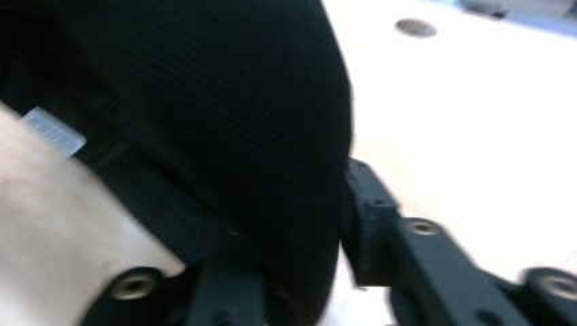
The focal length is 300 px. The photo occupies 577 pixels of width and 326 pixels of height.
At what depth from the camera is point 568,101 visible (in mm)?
254

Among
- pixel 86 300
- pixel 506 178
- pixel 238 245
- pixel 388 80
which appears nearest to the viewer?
pixel 238 245

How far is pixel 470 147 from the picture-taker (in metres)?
0.214

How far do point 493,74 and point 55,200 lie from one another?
0.369 m

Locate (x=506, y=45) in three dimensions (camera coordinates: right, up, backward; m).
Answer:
(0.239, 0.129, -0.319)

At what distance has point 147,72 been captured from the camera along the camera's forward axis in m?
0.043

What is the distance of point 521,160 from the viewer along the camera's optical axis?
8.15 inches

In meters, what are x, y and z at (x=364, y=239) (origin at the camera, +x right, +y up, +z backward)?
(0.020, -0.020, -0.077)

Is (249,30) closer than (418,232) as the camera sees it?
Yes

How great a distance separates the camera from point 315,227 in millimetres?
66

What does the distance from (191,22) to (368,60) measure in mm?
276

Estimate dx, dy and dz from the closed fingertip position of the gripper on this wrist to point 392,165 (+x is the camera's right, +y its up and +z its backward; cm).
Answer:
(6.3, 0.7, -8.9)

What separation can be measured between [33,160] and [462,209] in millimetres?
278

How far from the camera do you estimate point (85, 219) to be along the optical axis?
6.58 inches

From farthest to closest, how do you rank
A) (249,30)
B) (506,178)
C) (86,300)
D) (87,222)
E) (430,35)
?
(430,35) → (506,178) → (87,222) → (86,300) → (249,30)

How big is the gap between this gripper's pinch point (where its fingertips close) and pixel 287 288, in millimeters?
49

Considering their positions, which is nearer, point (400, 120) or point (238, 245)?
point (238, 245)

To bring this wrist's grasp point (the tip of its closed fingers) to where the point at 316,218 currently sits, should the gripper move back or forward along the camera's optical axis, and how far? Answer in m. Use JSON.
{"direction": "back", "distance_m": 0.047}

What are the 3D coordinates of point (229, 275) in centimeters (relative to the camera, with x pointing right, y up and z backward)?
(-1.2, -2.3, -6.1)

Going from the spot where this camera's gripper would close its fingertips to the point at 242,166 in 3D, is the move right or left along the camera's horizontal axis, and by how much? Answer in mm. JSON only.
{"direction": "left", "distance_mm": 17}

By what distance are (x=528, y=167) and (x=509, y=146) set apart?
0.021 metres

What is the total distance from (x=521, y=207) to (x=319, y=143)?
18.8 centimetres

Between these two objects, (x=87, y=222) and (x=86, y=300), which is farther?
(x=87, y=222)

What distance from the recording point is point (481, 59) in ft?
0.975

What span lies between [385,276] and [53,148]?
229mm

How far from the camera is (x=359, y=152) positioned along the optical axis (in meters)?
0.208

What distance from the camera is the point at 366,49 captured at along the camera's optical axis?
0.303 m
